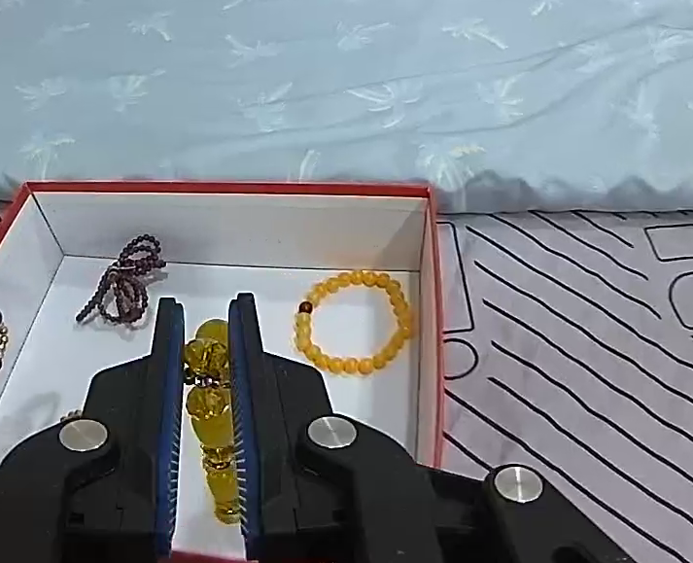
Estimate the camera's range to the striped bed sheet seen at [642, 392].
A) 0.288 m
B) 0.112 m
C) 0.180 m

A

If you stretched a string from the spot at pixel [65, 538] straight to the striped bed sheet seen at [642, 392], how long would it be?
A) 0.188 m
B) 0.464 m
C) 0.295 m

C

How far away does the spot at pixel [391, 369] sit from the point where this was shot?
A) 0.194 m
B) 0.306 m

B

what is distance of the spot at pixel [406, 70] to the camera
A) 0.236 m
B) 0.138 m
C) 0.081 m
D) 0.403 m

D

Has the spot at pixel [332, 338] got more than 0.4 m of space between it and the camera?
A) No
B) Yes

A

